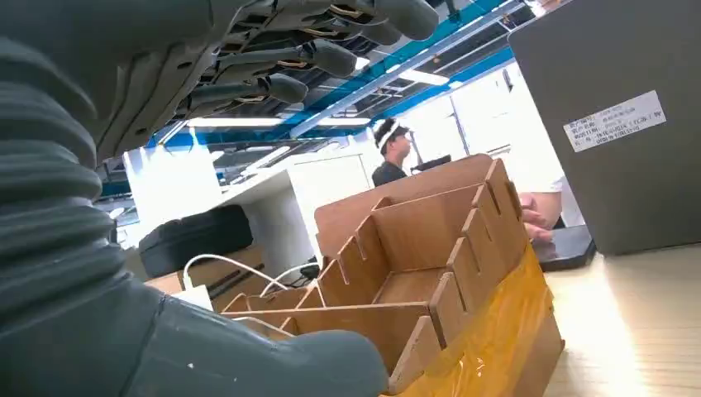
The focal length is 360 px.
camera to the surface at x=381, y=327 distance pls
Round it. Its depth is about 6in.
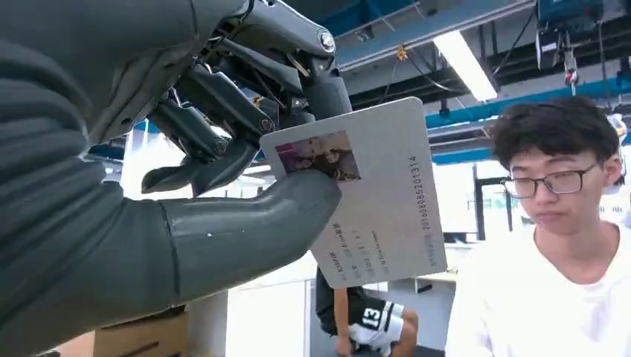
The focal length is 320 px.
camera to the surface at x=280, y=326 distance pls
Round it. Its depth is about 24in.
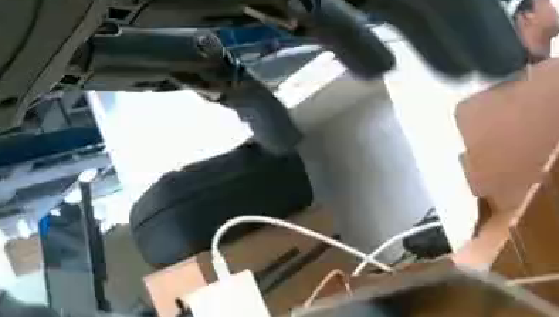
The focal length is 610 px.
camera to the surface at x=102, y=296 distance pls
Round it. Its depth is about 54in.
